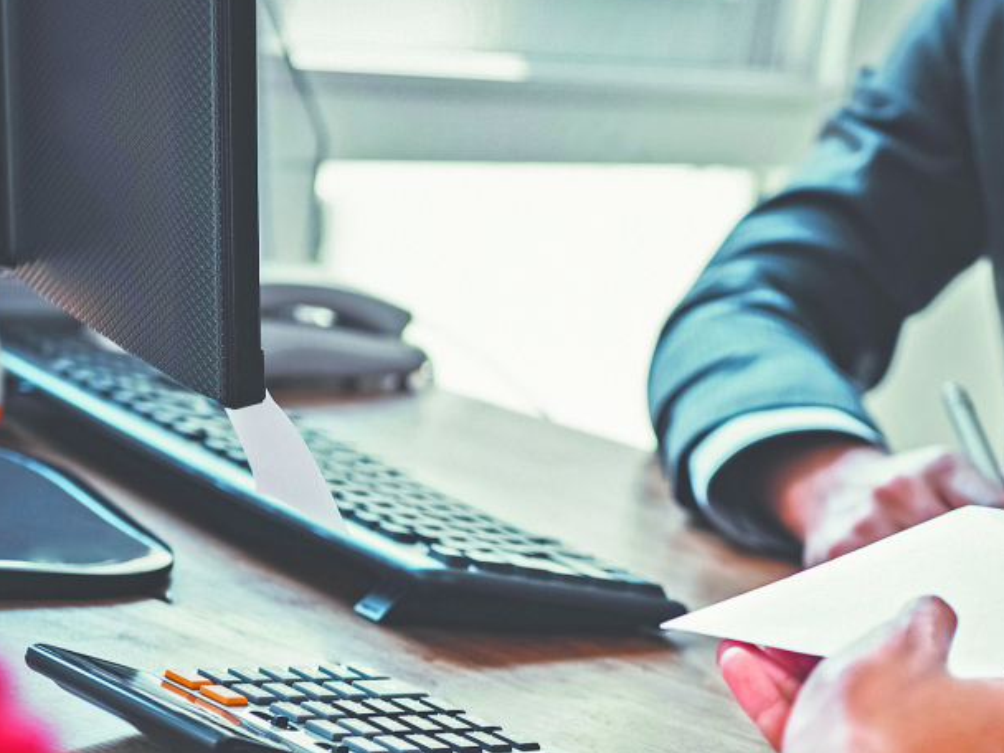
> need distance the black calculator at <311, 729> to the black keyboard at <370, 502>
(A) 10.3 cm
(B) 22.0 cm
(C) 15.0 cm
B
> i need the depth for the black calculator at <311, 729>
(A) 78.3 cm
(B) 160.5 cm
A
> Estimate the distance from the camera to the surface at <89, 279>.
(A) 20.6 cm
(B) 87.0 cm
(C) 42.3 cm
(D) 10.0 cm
B
